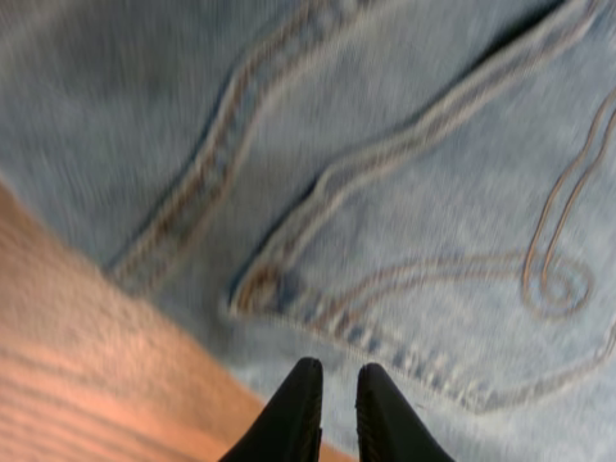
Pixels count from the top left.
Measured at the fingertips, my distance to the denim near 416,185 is 8.5 centimeters.
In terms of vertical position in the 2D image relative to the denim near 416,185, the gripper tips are further down.
